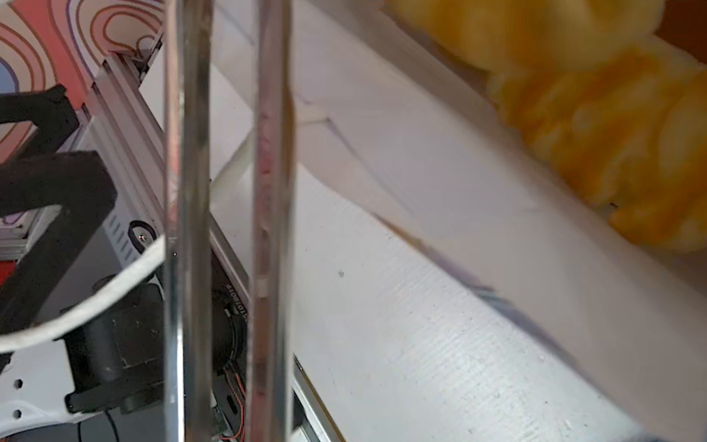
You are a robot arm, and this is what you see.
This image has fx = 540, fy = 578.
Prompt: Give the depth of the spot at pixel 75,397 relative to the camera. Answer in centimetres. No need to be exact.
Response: 32

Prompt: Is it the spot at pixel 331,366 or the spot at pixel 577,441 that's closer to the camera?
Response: spot at pixel 577,441

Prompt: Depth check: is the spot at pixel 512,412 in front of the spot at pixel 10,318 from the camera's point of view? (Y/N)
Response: N.

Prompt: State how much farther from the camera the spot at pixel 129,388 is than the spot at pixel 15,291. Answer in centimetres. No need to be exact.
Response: 21

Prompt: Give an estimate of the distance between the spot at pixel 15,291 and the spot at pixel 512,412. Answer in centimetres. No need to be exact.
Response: 29

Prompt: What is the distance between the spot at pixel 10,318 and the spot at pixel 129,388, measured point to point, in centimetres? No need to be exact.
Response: 23

